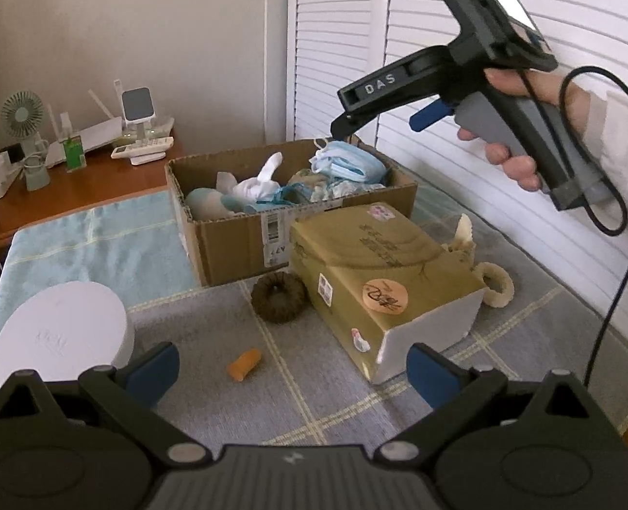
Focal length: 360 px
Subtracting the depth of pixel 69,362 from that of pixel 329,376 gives 8.6 centimetres.
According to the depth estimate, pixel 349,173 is 35.4 centimetres from the camera.
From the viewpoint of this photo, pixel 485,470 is 4.8 centimetres away.
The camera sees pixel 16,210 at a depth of 51.4 centimetres.
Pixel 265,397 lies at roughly 22.8 centimetres from the camera.
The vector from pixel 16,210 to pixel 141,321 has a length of 51.0 centimetres.
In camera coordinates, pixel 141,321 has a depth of 27.1 centimetres.
